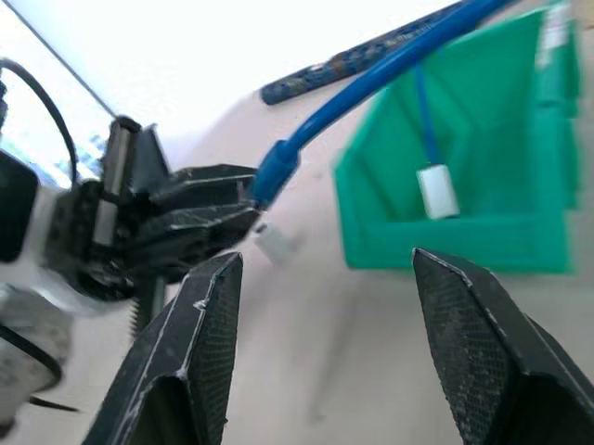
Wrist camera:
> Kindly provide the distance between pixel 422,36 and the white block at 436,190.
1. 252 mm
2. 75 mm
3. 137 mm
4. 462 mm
3
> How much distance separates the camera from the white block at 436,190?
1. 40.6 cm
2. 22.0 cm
2
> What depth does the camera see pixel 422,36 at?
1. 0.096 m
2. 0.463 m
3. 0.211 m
1
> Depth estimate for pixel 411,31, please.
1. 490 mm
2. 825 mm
1
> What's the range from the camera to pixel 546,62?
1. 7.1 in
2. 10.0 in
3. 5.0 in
1
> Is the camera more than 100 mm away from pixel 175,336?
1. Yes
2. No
2
